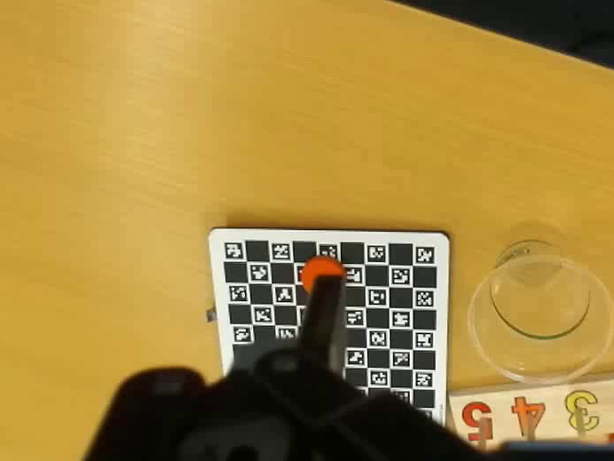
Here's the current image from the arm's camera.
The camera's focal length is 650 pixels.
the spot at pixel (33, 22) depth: 557 millimeters
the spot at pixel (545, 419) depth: 545 millimeters
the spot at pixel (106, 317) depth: 648 millimeters
